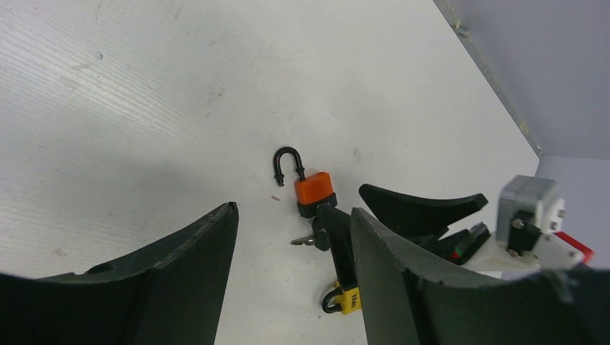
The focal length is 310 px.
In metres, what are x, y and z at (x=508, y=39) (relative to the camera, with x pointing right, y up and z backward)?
(0.349, 0.232, -0.523)

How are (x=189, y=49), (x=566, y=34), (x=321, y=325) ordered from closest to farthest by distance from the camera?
(x=189, y=49) → (x=321, y=325) → (x=566, y=34)

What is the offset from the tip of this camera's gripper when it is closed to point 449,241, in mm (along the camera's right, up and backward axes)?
(114, -31, -82)

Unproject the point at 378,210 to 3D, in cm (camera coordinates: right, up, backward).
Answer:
(7.9, -3.6, -32.8)

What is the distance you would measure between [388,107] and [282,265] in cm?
25.3

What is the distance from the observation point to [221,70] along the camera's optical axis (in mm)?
289

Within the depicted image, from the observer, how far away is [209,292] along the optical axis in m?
0.111

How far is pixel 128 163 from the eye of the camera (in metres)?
0.257

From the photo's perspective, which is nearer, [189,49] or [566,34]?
[189,49]

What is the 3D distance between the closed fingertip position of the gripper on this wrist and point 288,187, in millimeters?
204

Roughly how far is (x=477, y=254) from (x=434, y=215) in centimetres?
6.8

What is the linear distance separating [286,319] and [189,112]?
0.880 feet

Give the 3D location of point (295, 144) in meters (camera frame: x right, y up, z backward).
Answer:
(-0.009, 0.036, -0.349)

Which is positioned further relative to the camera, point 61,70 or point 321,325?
point 321,325

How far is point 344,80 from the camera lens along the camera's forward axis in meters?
0.377

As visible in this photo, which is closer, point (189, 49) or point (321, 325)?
point (189, 49)

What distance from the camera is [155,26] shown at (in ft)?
0.828

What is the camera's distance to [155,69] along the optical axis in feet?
0.844

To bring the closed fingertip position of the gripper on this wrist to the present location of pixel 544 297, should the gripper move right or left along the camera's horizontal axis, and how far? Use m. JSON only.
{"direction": "right", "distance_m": 0.031}

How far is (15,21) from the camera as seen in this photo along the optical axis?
20.5 centimetres

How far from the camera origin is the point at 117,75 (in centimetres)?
24.2

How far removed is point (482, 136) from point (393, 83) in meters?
0.285

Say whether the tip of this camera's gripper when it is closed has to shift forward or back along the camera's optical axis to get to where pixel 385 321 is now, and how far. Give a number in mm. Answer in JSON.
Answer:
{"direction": "back", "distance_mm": 64}

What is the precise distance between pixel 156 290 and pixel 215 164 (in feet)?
0.776

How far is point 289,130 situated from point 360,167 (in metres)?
0.123

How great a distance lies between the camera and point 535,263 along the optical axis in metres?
0.185

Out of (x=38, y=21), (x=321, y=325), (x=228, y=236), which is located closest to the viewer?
(x=228, y=236)
